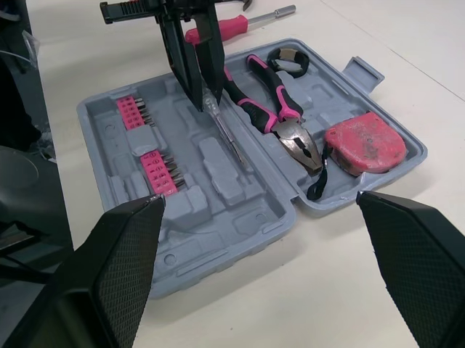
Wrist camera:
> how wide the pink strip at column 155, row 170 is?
about 1.6cm
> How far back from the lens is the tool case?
about 22.2cm
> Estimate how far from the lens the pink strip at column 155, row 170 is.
about 22.6cm
